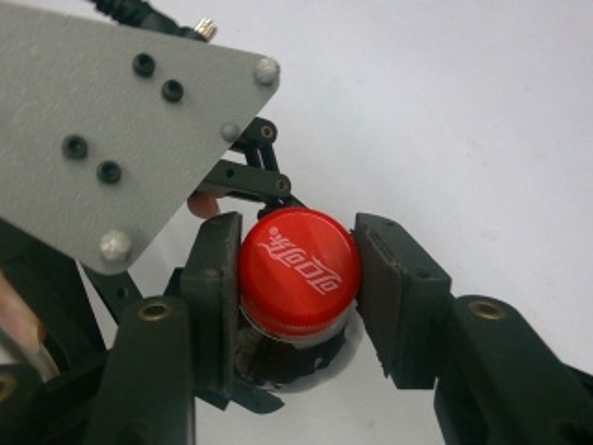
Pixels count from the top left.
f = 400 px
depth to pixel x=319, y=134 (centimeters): 32.3
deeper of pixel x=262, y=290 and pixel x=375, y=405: pixel x=375, y=405
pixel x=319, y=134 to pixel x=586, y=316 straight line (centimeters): 22.1
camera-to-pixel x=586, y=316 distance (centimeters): 28.1
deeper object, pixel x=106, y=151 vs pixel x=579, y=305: pixel x=579, y=305
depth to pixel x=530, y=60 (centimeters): 35.2
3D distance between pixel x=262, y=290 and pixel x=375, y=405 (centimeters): 20.2
